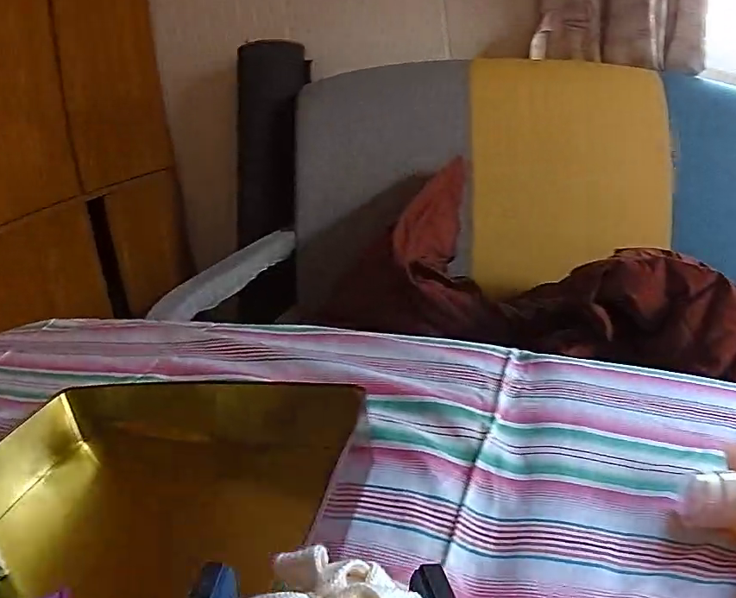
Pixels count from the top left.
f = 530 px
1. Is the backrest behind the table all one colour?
No, it has different coloured panels.
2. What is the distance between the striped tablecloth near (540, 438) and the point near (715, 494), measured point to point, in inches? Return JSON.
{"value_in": 5.5}
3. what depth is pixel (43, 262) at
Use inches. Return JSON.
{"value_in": 40.6}
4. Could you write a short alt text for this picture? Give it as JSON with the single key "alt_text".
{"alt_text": "A shiny open tray on a table with a striped cloth, with a seat and crumpled dark red fabric behind it"}
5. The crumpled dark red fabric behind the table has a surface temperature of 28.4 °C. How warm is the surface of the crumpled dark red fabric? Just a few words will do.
28.4 °C
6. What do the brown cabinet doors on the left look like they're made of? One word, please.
Wood
